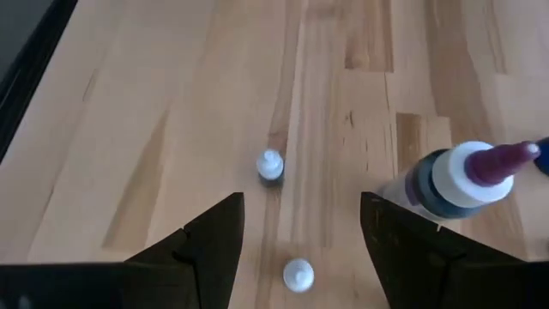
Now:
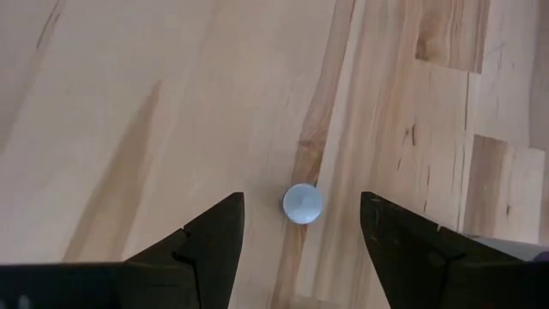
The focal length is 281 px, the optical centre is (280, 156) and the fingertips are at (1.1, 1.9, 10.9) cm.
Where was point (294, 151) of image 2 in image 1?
[266, 140]
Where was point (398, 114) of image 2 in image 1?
[338, 108]
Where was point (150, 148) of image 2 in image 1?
[164, 152]
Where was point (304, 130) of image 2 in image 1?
[272, 126]
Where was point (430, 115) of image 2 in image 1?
[361, 105]
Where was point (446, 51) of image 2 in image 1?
[366, 62]
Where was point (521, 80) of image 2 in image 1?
[422, 72]
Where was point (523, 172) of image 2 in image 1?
[436, 133]
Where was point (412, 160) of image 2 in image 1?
[353, 137]
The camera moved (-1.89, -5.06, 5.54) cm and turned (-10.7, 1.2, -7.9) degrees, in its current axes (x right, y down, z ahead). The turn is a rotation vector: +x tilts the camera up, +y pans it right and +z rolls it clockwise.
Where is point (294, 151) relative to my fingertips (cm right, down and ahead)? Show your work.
Same point in image 1: (266, 140)
Lens distortion: small
Corrected for the turn = (266, 140) rotated by (10.7, -1.2, 7.9) degrees = (266, 84)
Shift in y = 84 - 151 = -67 px
Pixels from centre = 84 - 156 = -72 px
Depth = (focal length · move down - pixels from centre · move ahead) / shift = (281 · (-5.06) - (-72) · 5.54) / (-67) = (-1421.86 - (-398.88)) / (-67) = -1022.98 / (-67) = 15.3 cm
Right of the camera = (x - centre x) · depth / focal length = (294 - 280) · 15.3 / 281 = 0.8 cm
Down from the camera = (y - centre y) · depth / focal length = (151 - 156) · 15.3 / 281 = -0.3 cm
Offset = (right, down, depth) - fingertips = (0.8, -0.3, 15.3) - (1.1, 1.9, 10.9) = (-0.3, -2.2, 4.4) cm
Between the fingers? no
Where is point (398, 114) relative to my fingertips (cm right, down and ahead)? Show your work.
Same point in image 1: (338, 108)
Lens distortion: small
Corrected for the turn = (338, 108) rotated by (10.7, -1.2, 7.9) degrees = (345, 61)
Shift in x = 345 - 398 = -53 px
Pixels from centre = 345 - 280 = 65 px
Depth = (focal length · move right - pixels from centre · move ahead) / shift = (281 · (-1.89) - 65 · 5.54) / (-53) = (-531.09 - 360.1) / (-53) = -891.19 / (-53) = 16.8 cm
Right of the camera = (x - centre x) · depth / focal length = (398 - 280) · 16.8 / 281 = 7.1 cm
Down from the camera = (y - centre y) · depth / focal length = (114 - 156) · 16.8 / 281 = -2.5 cm
Offset = (right, down, depth) - fingertips = (7.1, -2.5, 16.8) - (1.1, 1.9, 10.9) = (6.0, -4.4, 5.9) cm
Between the fingers? no
